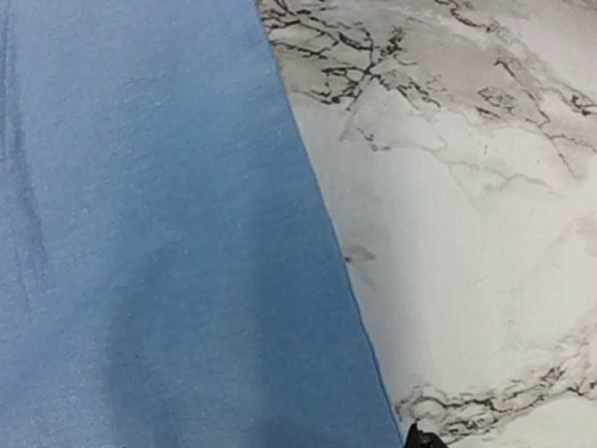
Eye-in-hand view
From this vantage point, how far off is the point at (579, 23)? Use centimeters.
14.6
What's the range from the camera to the point at (197, 9)? Use centimeters.
13.9
From the point at (76, 7), how far is the point at (224, 291)? Use centimeters.
11.3
Has the point at (581, 412) got more than 6.9 centimetres of space between it and the camera?
Yes
Depth of the point at (305, 68) from the viewer? Use centimeters.
14.0
